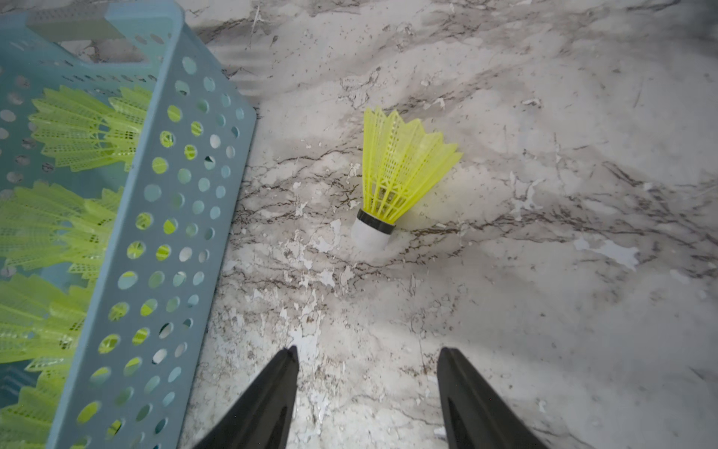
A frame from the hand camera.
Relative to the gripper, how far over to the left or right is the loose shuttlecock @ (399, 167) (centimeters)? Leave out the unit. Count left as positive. -2.0
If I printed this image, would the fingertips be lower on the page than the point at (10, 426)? no
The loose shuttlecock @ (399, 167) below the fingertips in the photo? no
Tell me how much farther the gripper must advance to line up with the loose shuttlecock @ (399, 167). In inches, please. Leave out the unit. 2.9
